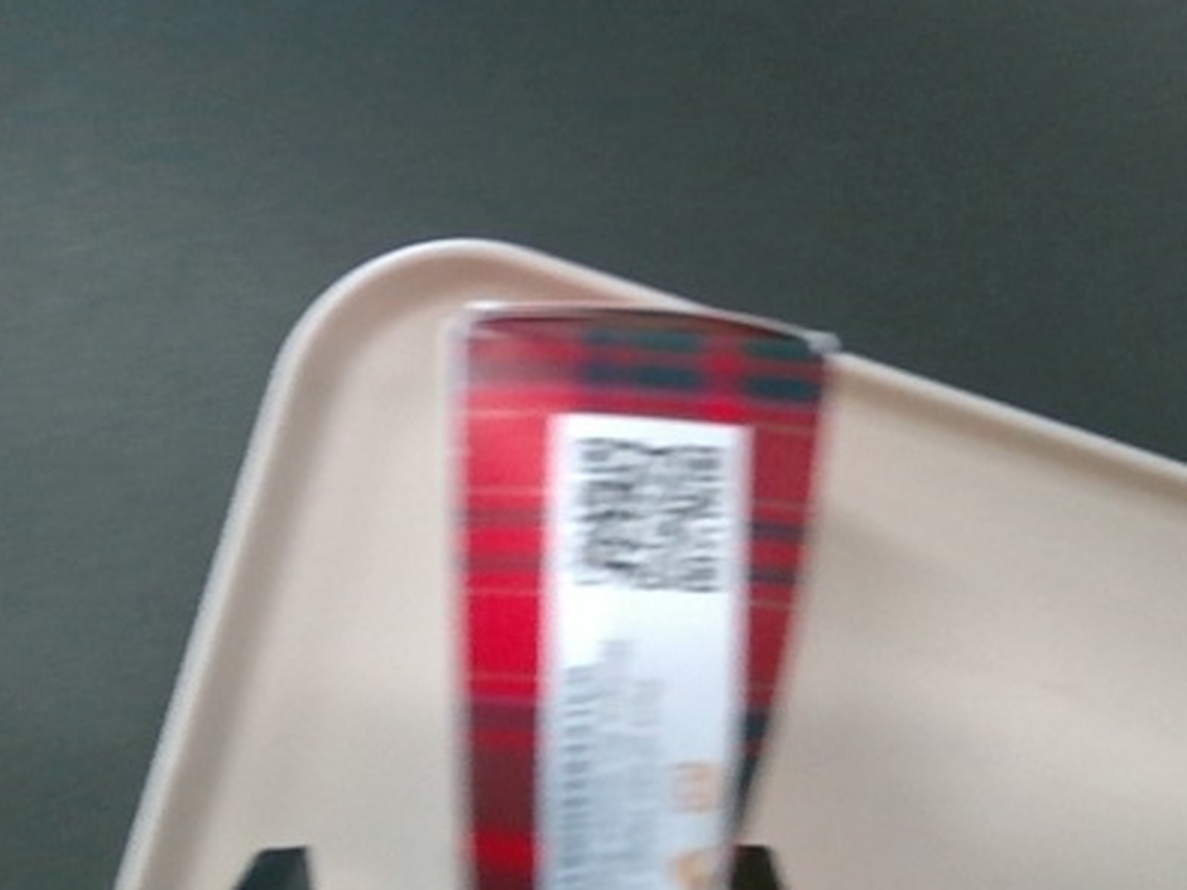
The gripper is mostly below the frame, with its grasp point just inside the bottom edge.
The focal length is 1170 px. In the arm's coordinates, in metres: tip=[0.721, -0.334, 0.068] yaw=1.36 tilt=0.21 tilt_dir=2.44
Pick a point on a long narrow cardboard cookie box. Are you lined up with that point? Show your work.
Long narrow cardboard cookie box: at (627, 768)
Spot straight below the gripper: (503, 885)
Offset right in the image ≈ 0.011 m
Offset up in the image ≈ 0.025 m
Image right, in the arm's axes = (cos(yaw), sin(yaw)) = (cos(1.36), sin(1.36)) = (0.209, 0.978)
Image up, in the arm's axes = (-sin(yaw), cos(yaw)) = (-0.978, 0.209)
Move = offset right · image right + offset up · image up = 0.011 · (0.209, 0.978) + 0.025 · (-0.978, 0.209) = (-0.022, 0.016) m
Target = tip + move = (0.721, -0.334) + (-0.022, 0.016) = (0.699, -0.318) m
Distance to move = √((-0.022)² + 0.016²) = 0.027 m
Lined up (within 0.02 m)? 0.027 ≥ 0.02, so no
